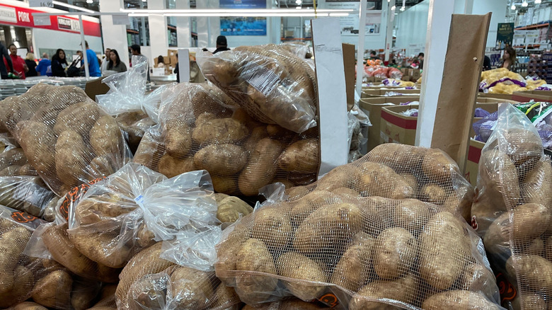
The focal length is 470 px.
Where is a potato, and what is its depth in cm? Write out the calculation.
Position in the image: (441, 250)
Edges: (438, 289), (448, 212)
Apparent size = sqrt((448 - 438)^2 + (289 - 212)^2) = 78 px
Physical size: about 13.1 cm
Depth = focal length * physical size / apparent size = 470 * 13.1 / 78 = 78.9 cm
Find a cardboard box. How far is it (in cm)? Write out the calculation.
Position in the image: (386, 90)
Edges: (362, 93), (419, 91)
Apparent size = sqrt((419 - 362)^2 + (93 - 91)^2) = 57 px
Physical size: about 32.8 cm
Depth = focal length * physical size / apparent size = 470 * 32.8 / 57 = 270.5 cm
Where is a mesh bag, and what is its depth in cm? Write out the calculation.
Position in the image: (226, 144)
Edges: (151, 128), (318, 165)
Apparent size = sqrt((318 - 151)^2 + (165 - 128)^2) = 171 px
Physical size: about 42.2 cm
Depth = focal length * physical size / apparent size = 470 * 42.2 / 171 = 116.0 cm
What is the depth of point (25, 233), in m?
1.12
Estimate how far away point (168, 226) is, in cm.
101.0
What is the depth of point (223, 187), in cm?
116.8
